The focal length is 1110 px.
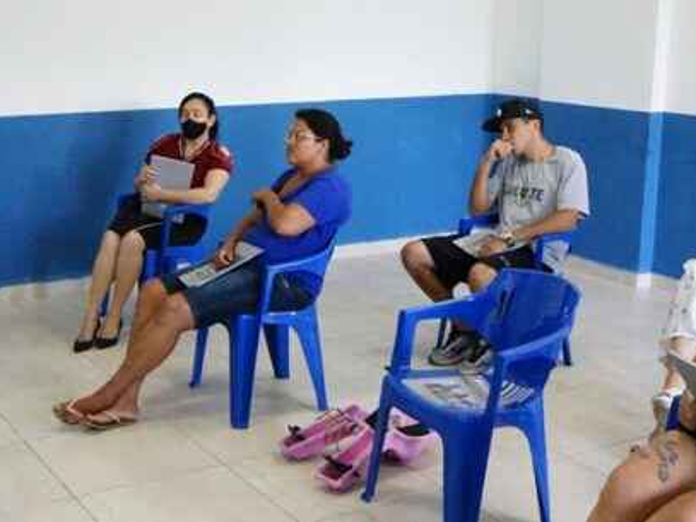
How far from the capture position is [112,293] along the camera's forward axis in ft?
15.6

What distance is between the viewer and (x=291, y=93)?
17.9 feet

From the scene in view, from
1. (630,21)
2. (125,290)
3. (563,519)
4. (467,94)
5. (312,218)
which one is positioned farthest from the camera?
(467,94)

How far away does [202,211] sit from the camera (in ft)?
14.6

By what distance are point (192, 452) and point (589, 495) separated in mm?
1114

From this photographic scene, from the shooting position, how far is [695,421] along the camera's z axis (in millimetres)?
2184

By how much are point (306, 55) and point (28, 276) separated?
173cm

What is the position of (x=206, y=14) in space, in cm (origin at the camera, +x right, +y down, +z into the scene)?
(-66, -114, 511)

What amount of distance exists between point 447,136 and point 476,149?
25 cm

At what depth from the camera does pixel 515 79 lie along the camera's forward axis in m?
6.00

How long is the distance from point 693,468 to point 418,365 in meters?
2.01

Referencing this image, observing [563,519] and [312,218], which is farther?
[312,218]

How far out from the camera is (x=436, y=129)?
19.8 feet

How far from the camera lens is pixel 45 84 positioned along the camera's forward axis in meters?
4.77

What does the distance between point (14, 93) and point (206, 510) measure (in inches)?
101

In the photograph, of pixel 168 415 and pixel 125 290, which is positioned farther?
pixel 125 290

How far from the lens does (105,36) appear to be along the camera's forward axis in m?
4.87

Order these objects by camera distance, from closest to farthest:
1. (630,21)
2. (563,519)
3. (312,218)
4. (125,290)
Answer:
(563,519) → (312,218) → (125,290) → (630,21)

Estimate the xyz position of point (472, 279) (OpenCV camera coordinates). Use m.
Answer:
(0.44, 0.07, 3.96)

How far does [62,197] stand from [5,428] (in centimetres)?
182

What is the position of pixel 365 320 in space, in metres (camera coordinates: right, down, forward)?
(0.07, 0.25, 4.66)

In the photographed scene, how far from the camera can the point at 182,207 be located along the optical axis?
437 centimetres

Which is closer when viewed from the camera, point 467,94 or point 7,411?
point 7,411
